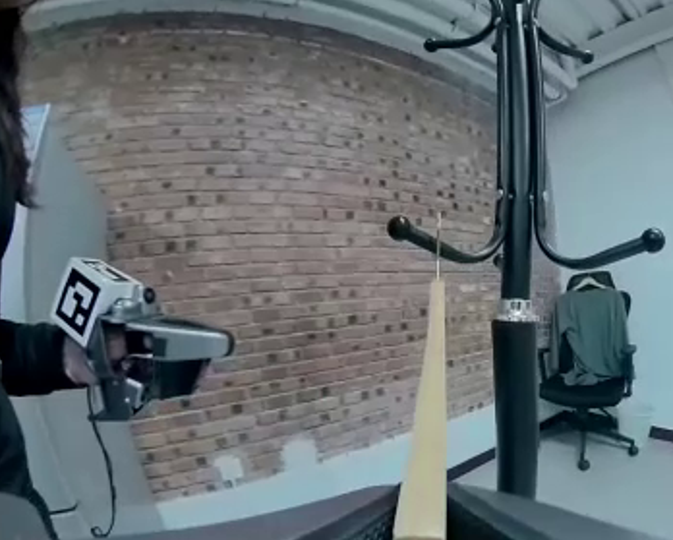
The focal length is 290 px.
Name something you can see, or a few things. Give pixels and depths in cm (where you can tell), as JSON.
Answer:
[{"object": "hanger", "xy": [428, 417]}, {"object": "coat rack", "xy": [519, 223], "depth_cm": 26.0}]

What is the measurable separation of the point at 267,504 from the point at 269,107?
68.24 inches

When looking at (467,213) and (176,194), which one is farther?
(467,213)

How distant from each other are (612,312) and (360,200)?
1.657 meters

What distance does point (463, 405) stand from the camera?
1427 mm

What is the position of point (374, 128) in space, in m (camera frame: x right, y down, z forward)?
(0.160, -0.721, 1.479)

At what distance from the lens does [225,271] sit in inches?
47.32

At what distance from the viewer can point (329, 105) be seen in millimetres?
1427

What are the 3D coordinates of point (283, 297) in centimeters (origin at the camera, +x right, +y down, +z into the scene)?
(-22.0, 10.8, 125.0)

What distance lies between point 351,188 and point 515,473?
132.2cm

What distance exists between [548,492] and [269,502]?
1.382 meters

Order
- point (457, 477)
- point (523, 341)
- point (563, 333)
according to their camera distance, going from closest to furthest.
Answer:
point (523, 341), point (457, 477), point (563, 333)

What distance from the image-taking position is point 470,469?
52.57 inches

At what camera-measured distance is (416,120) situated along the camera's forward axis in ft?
5.124

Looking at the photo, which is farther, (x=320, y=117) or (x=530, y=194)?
(x=320, y=117)

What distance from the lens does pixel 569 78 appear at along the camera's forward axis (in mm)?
1474

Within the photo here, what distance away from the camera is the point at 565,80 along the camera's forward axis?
1480 millimetres

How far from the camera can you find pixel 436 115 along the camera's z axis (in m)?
1.609
